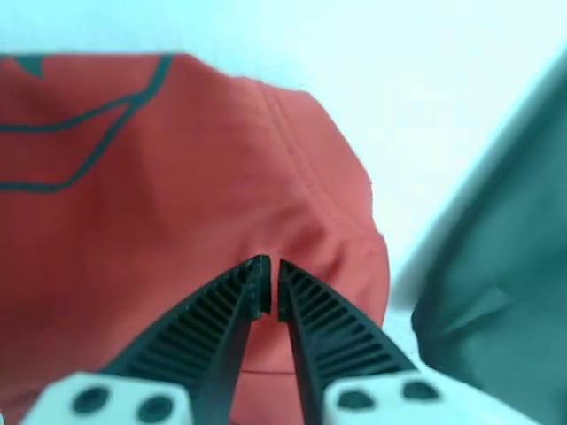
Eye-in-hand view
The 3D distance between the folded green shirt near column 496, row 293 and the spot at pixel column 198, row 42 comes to 6 inches.
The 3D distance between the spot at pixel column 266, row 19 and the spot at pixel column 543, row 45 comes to 4 inches.
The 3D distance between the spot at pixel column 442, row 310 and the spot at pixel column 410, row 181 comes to 2 inches.
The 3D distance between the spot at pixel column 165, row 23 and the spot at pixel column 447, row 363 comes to 6 inches.
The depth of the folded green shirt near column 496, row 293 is 6 inches.
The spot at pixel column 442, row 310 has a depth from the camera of 6 inches.
